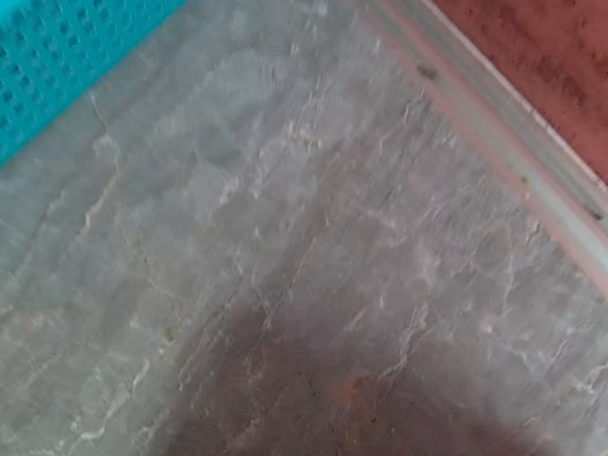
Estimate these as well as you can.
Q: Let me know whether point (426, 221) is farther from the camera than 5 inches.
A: yes
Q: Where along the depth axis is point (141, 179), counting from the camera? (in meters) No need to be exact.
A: 0.32 meters
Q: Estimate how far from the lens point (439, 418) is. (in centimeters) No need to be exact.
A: 26 centimeters
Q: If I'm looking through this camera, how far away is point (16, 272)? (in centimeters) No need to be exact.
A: 30 centimeters
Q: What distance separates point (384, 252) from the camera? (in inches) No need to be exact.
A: 12 inches
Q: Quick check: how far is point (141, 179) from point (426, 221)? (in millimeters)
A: 167 millimeters
